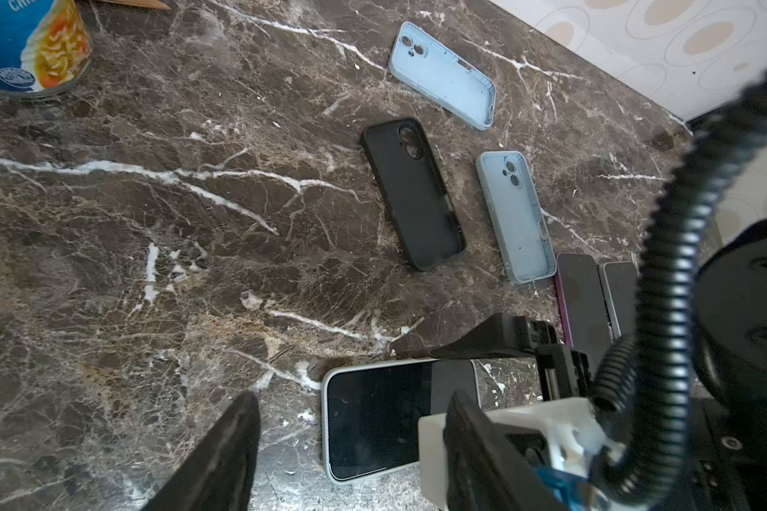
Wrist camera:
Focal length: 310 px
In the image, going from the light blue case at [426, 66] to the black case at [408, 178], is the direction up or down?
Down
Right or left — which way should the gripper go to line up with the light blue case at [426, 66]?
Right
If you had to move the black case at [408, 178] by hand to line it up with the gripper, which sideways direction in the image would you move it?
Left
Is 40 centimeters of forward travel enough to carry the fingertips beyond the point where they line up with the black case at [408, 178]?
Yes
